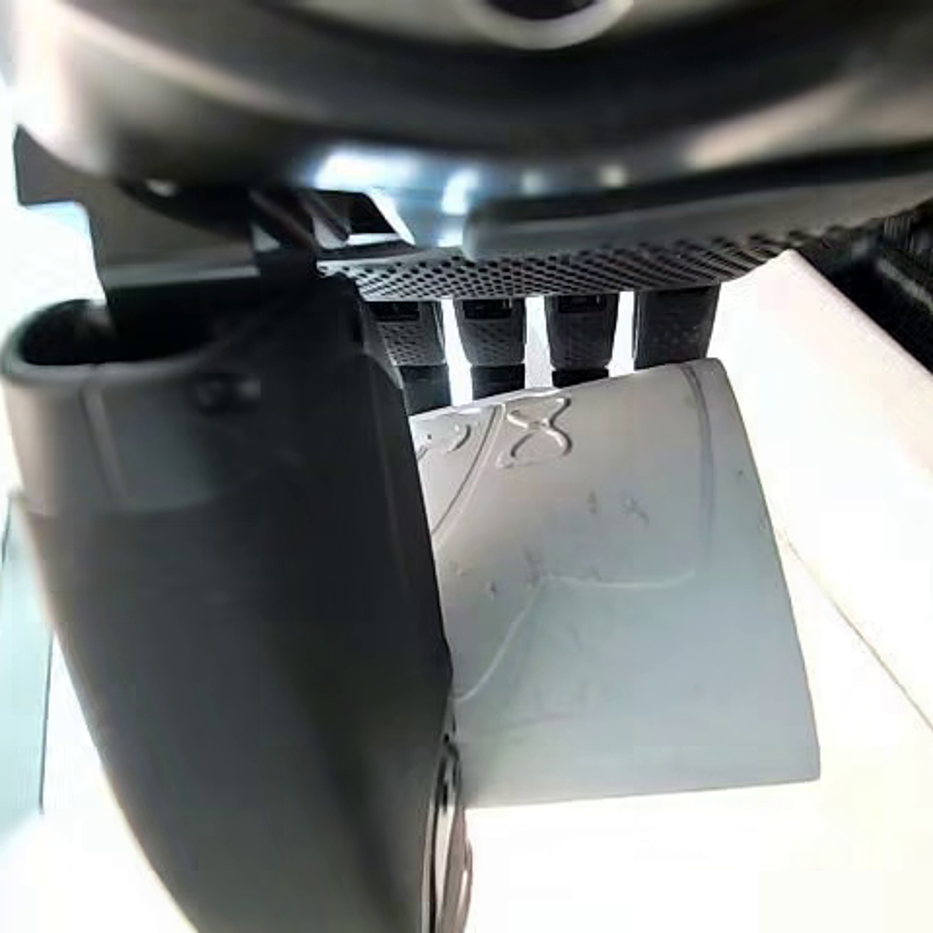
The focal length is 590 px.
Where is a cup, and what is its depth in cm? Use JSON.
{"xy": [611, 582], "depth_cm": 9.0}
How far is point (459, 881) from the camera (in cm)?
8.5
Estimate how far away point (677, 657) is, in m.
0.085
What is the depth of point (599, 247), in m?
0.066
